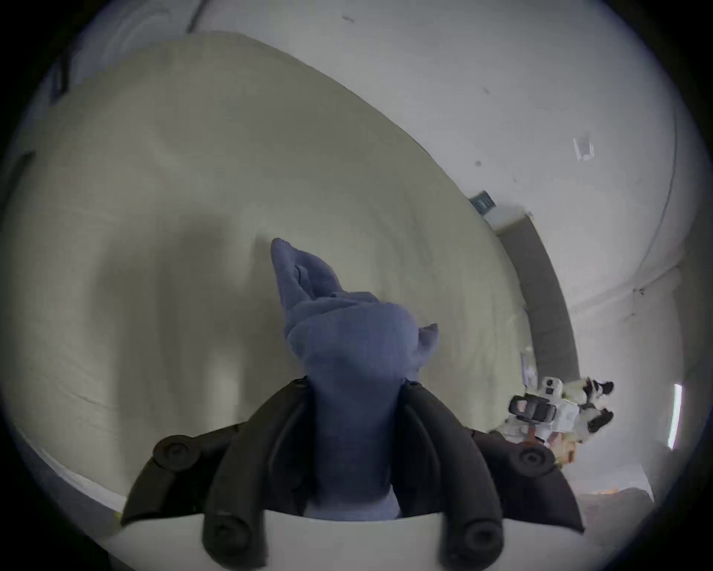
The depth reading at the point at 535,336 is ninety-two centimetres.
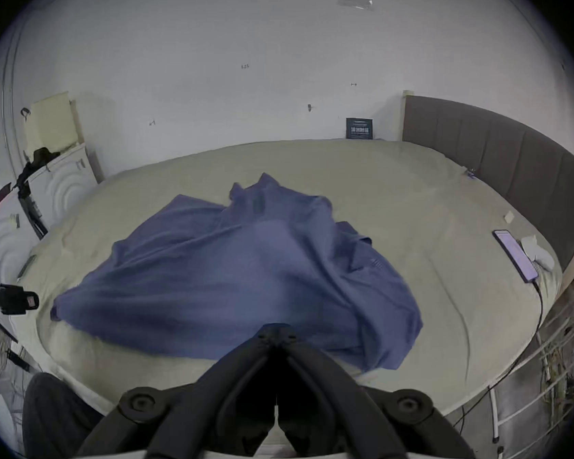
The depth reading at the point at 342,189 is forty-six centimetres.
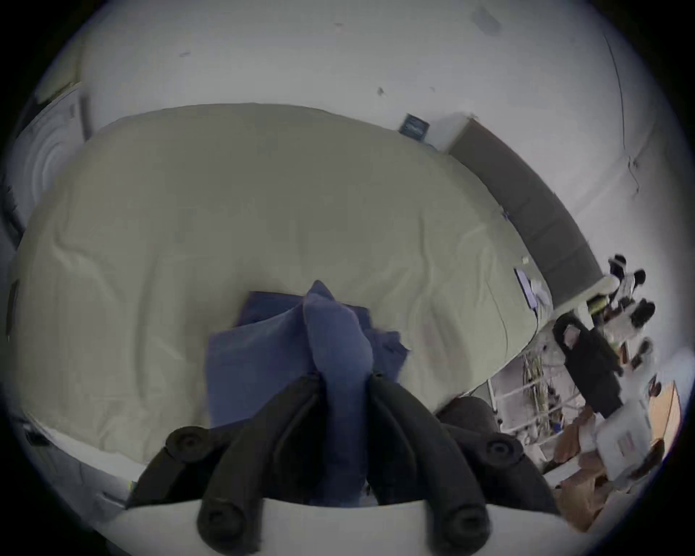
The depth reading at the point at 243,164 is thirty-five centimetres.
